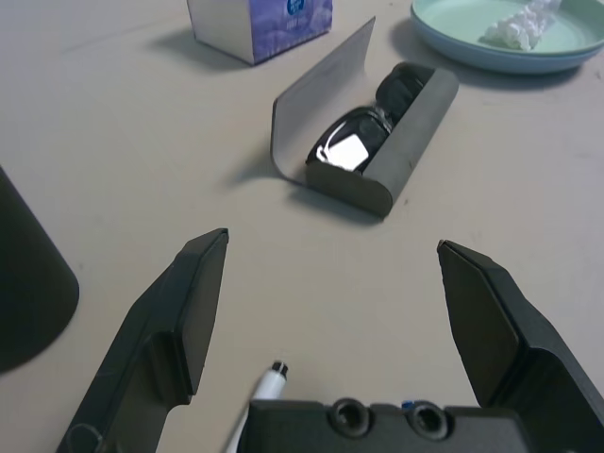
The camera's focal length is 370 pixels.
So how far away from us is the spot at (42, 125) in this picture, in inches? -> around 12.2 in
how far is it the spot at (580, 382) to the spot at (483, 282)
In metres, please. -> around 0.031 m
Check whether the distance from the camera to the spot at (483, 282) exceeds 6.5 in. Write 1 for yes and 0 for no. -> 0
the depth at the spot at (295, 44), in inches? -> around 15.4 in
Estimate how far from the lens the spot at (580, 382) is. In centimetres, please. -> around 7.3 cm
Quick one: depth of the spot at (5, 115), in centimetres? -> around 32.1 cm
